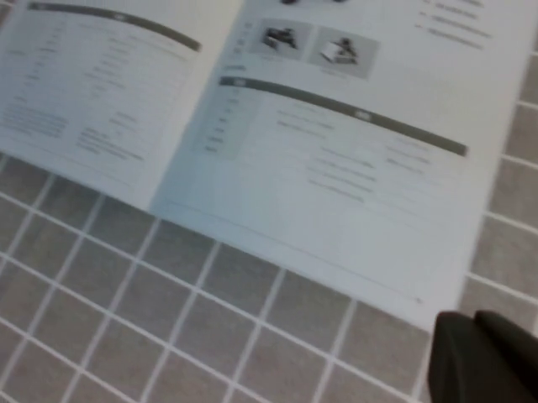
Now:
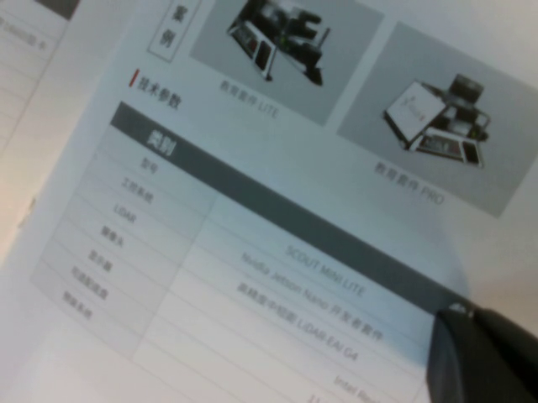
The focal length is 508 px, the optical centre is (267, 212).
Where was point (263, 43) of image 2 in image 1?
[273, 40]
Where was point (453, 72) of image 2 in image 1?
[341, 37]
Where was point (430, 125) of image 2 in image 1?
[337, 54]
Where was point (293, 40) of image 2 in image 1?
[284, 37]
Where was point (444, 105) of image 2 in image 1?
[341, 48]
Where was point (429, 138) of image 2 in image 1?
[338, 58]
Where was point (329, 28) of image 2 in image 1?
[296, 31]
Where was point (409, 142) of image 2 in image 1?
[332, 60]
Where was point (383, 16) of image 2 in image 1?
[313, 25]
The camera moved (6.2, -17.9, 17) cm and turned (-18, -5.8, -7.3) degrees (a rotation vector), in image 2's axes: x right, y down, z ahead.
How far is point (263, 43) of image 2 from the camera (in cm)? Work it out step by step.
Same point in image 1: (273, 40)
Lens distortion: small
Corrected for the turn = (273, 40) rotated by (18, 5.8, 7.3) degrees = (368, -163)
Disparity in y = -163 − 43 = -206 px
Pixels from centre = -163 − 212 = -375 px
Depth = (focal length × move down − pixels from centre × move ahead) ÷ disparity = (508 × (-17.9) − (-375) × 17) ÷ (-206) = (-9093.2 − (-6375)) ÷ (-206) = -2718.2 ÷ (-206) = 13.2 cm
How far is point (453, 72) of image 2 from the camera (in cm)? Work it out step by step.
Same point in image 1: (341, 37)
Lens distortion: small
Corrected for the turn = (341, 37) rotated by (18, 5.8, 7.3) degrees = (452, -160)
Disparity in y = -160 − 72 = -232 px
Pixels from centre = -160 − 212 = -372 px
Depth = (focal length × move down − pixels from centre × move ahead) ÷ disparity = (508 × (-17.9) − (-372) × 17) ÷ (-232) = (-9093.2 − (-6324)) ÷ (-232) = -2769.2 ÷ (-232) = 11.9 cm
